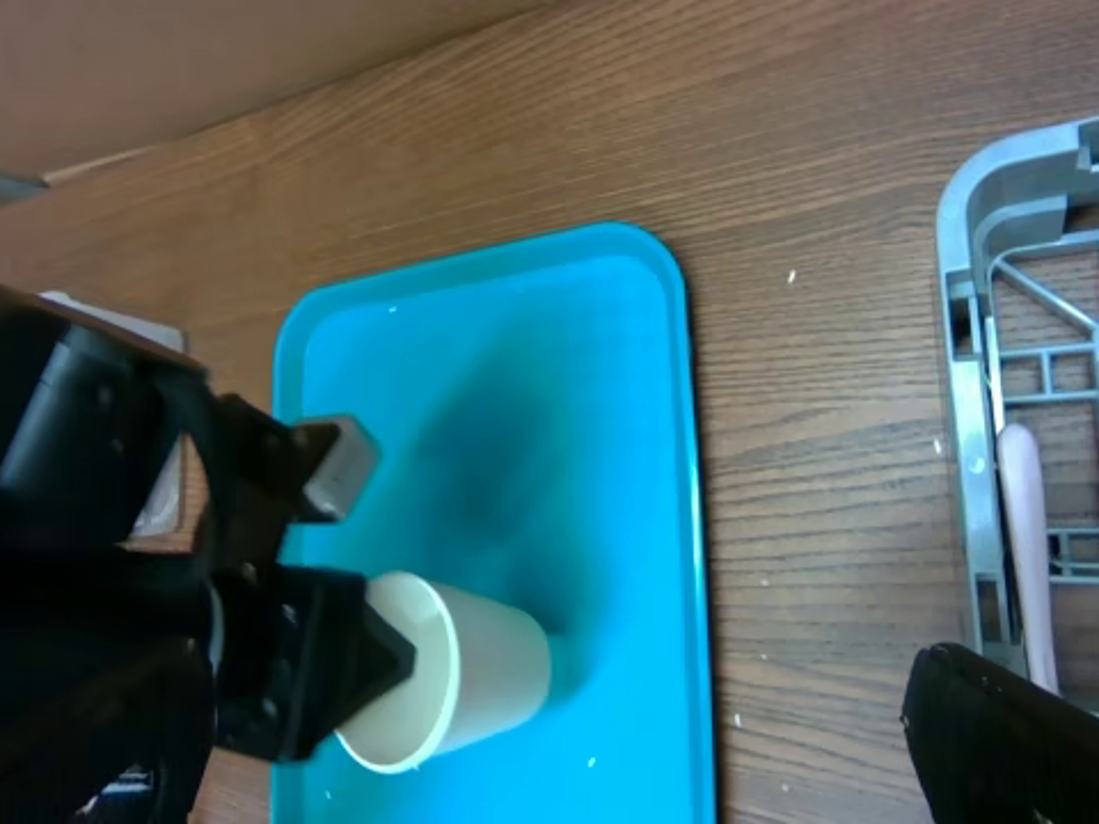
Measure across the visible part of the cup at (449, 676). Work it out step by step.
Physical size ~ 6.3 cm
Opposite edges: (433, 753), (467, 594)
Size in pixels = sqrt((467 - 433)**2 + (753 - 594)**2) = 163 px
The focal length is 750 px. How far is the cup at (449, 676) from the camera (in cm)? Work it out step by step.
Distance from the camera = focal length * physical size / size in pixels = 750 * 6.3 / 163 = 29.0 cm
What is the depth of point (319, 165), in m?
0.54
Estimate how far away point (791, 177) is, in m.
0.36
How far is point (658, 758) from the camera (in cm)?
37.0
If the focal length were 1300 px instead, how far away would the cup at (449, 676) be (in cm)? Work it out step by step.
Distance from the camera = focal length * physical size / size in pixels = 1300 * 6.3 / 163 = 50.2 cm
